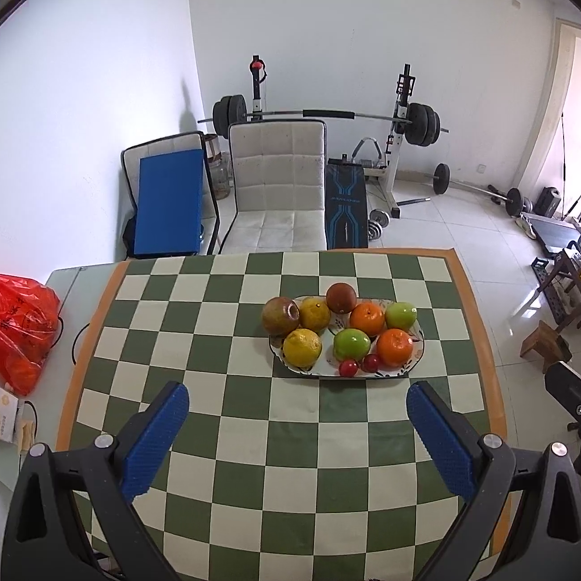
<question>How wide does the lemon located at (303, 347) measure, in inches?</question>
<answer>Around 2.4 inches across.</answer>
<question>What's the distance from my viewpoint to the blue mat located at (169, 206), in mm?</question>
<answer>Its depth is about 963 millimeters.</answer>
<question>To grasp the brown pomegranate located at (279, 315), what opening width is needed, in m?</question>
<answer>My estimate is 0.062 meters.</answer>
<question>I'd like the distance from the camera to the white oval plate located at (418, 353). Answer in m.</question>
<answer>It's 0.439 meters away.</answer>
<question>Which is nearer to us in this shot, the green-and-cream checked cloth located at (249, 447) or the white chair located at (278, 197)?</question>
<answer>Going with the green-and-cream checked cloth.</answer>
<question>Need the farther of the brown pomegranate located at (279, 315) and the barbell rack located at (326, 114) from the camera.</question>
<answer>The barbell rack is the farther one.</answer>
